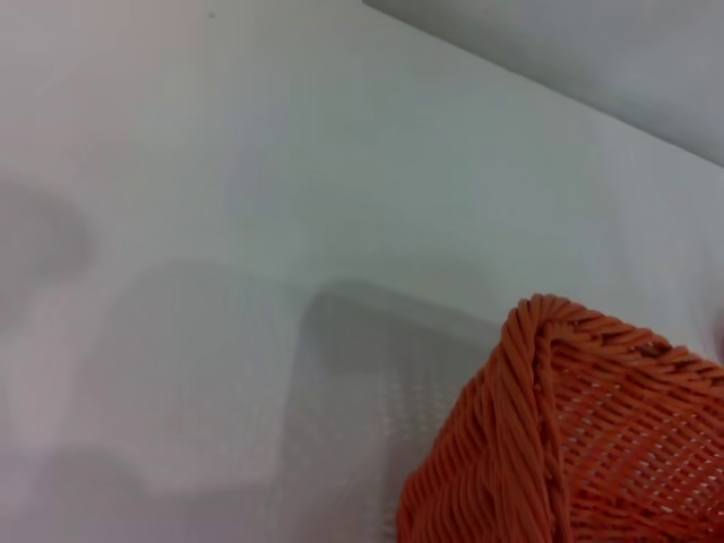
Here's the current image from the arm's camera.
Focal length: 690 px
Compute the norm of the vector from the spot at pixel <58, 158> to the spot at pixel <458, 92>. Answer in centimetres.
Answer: About 22.7cm.
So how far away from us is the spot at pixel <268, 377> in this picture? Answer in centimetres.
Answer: It's 26.6cm away.
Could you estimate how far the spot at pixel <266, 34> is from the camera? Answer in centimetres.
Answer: It's roughly 33.6cm from the lens.
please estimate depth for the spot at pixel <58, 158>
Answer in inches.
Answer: I'd say 10.2in.
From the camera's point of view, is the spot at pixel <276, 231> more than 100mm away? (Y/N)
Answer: Y
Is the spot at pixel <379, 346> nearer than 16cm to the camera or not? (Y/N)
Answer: N
